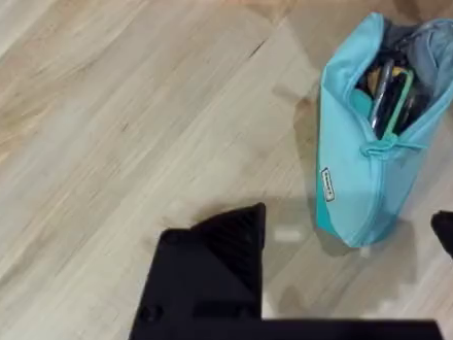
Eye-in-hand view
Query: Report the depth value at the small white tag seen at <328, 194>.
Result: ~36.9 cm.
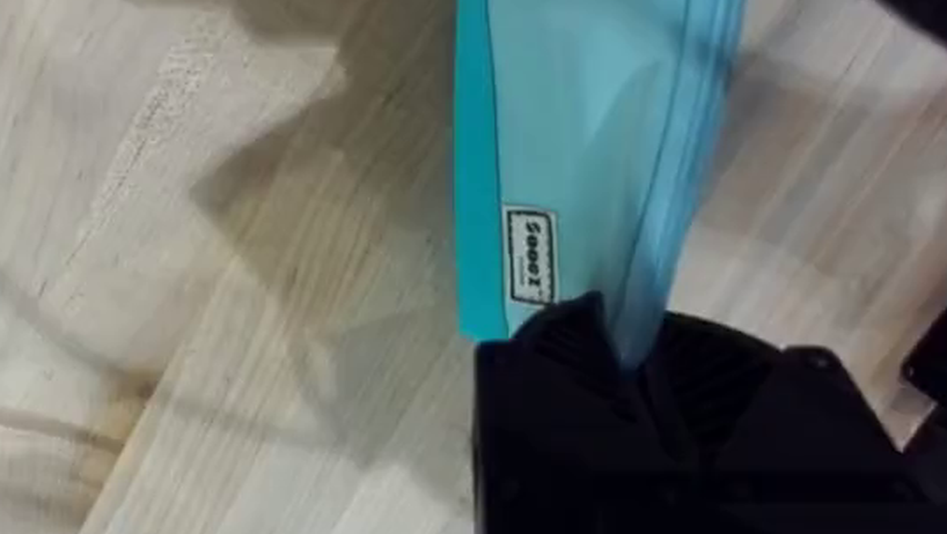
Query: Report the depth value at the teal bag seen at <597, 39>.
Result: ~18.3 cm.
